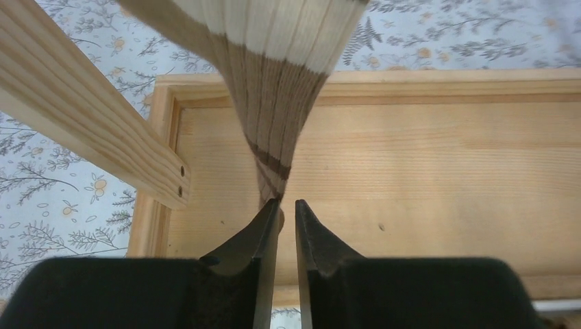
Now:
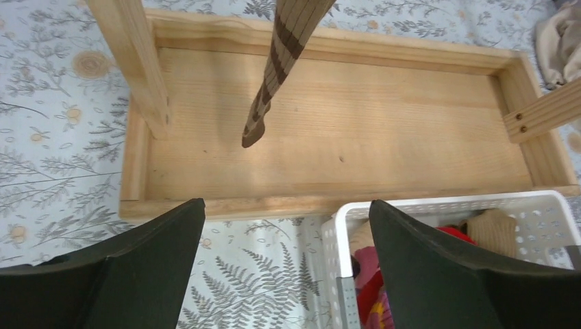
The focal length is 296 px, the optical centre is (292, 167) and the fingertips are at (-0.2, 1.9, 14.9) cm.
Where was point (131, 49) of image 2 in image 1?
[101, 155]
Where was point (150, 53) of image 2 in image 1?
[136, 145]
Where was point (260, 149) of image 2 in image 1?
[282, 217]
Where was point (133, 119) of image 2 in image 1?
[141, 199]
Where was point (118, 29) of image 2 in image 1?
[78, 143]
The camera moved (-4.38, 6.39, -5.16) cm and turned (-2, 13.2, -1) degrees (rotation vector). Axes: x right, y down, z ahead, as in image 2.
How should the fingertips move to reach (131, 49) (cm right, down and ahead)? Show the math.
Match in image 1: (101, 155)
Lens distortion: small
Corrected for the turn = (101, 155) rotated by (2, -13.2, 1) degrees = (-15, 136)
Disparity in x = -15 - 131 = -146 px
Pixels from centre = -15 - 292 = -307 px
Depth = (focal length * move right - pixels from centre * move ahead) / disparity = (296 * (-4.38) - (-307) * (-5.16)) / (-146) = (-1296.48 - 1584.12) / (-146) = -2880.6 / (-146) = 19.7 cm
Right of the camera ~ -10.9 cm
Down from the camera ~ -8.0 cm
Offset = (right, down, depth) - fingertips = (-10.9, -8.0, 19.7) - (-0.2, 1.9, 14.9) = (-10.7, -9.9, 4.8) cm
If I closed now, would that point be between the fingertips? no
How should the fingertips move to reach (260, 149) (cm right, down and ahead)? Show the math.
Match in image 1: (282, 217)
Lens distortion: small
Corrected for the turn = (282, 217) rotated by (2, -13.2, 1) degrees = (211, 207)
Disparity in y = 207 - 149 = 58 px
Pixels from centre = 207 - 167 = 40 px
Depth = (focal length * move down - pixels from centre * move ahead) / disparity = (296 * 6.39 - 40 * (-5.16)) / 58 = (1891.44 - (-206.4)) / 58 = 2097.84 / 58 = 36.2 cm
Right of the camera = (x - centre x) * depth / focal length = (260 - 292) * 36.2 / 296 = -3.9 cm
Down from the camera = (y - centre y) * depth / focal length = (149 - 167) * 36.2 / 296 = -2.2 cm
Offset = (right, down, depth) - fingertips = (-3.9, -2.2, 36.2) - (-0.2, 1.9, 14.9) = (-3.7, -4.1, 21.3) cm
If I closed now, would that point be between the fingertips? no
